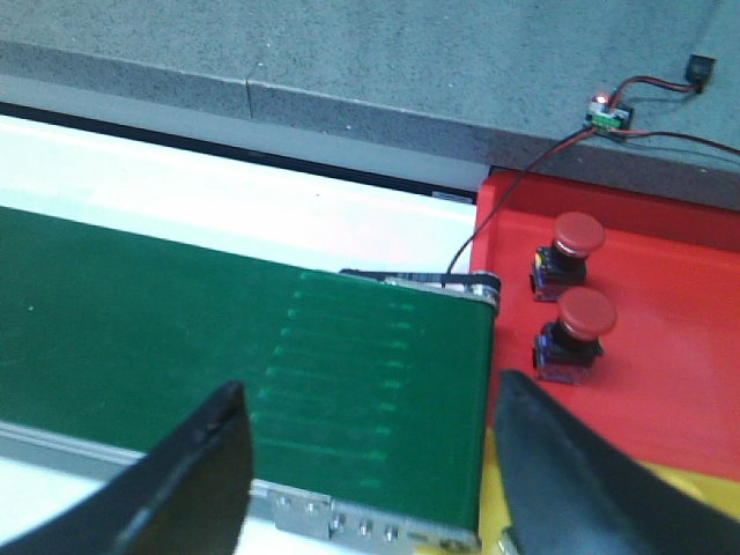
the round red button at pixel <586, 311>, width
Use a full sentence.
A gripper closing on the round red button at pixel <586, 311> needs an opening of about 3.5 cm.
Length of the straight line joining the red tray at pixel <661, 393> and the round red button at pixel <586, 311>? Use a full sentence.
A string stretched from the red tray at pixel <661, 393> to the round red button at pixel <586, 311> would measure 10.8 cm.
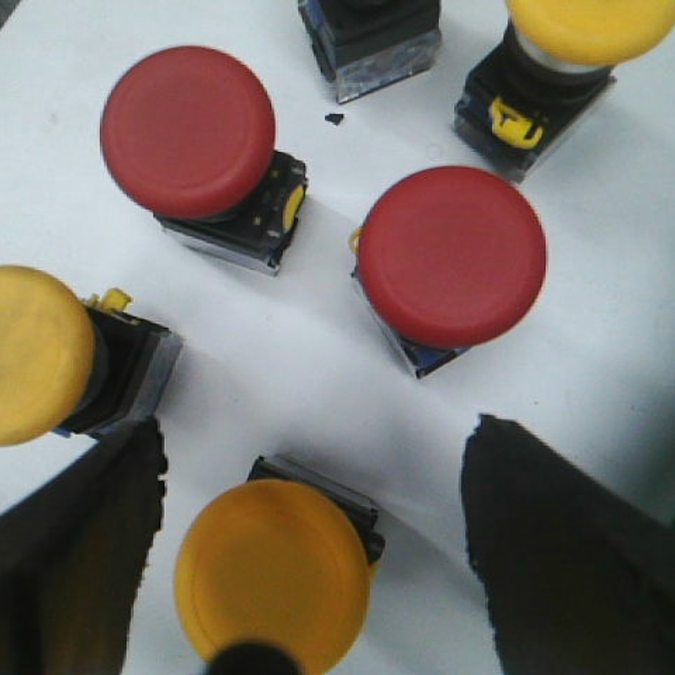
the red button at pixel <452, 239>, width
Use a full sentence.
A gripper closing on the red button at pixel <452, 239> needs an opening of about 3.7 cm.
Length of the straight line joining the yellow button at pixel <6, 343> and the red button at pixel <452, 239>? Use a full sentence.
A string stretched from the yellow button at pixel <6, 343> to the red button at pixel <452, 239> would measure 9.4 cm.
